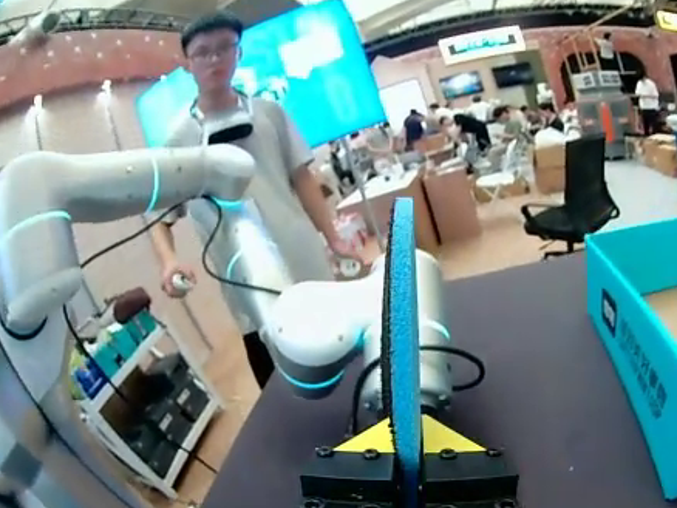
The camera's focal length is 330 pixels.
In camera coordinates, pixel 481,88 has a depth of 534.4 cm.
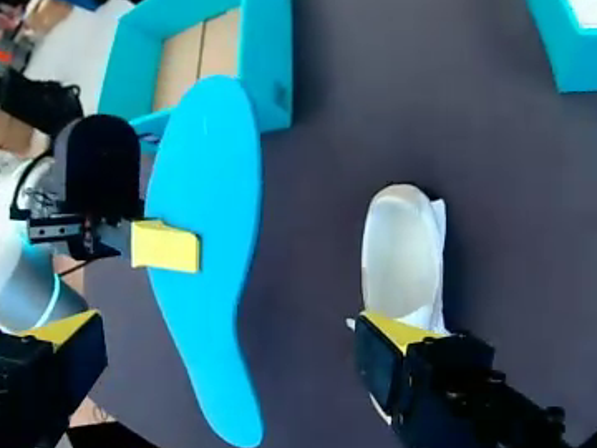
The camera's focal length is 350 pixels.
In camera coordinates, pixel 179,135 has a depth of 19.2 cm.
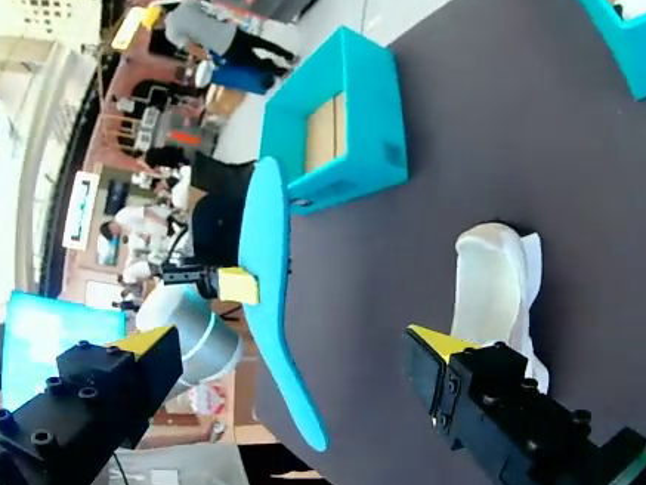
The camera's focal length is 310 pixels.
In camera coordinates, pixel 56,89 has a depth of 401.7 cm.
